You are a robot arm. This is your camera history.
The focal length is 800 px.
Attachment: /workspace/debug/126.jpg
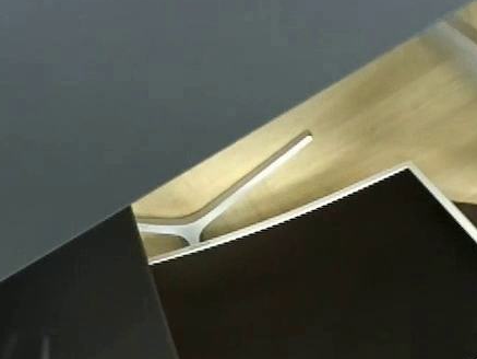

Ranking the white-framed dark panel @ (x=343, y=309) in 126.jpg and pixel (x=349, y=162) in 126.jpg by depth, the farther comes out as pixel (x=349, y=162) in 126.jpg.
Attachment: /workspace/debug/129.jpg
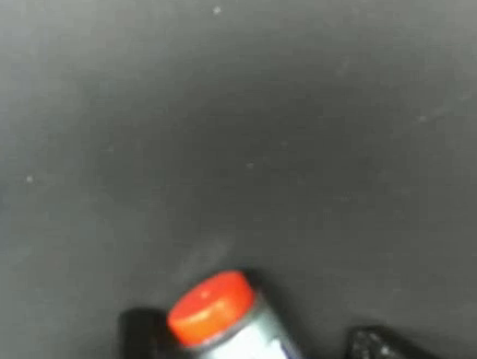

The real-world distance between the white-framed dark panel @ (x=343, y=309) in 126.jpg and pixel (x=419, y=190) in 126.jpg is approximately 0.36 metres.
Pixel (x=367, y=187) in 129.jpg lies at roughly 0.16 metres from the camera.
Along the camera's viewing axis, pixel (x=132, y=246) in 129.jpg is 0.16 metres out.
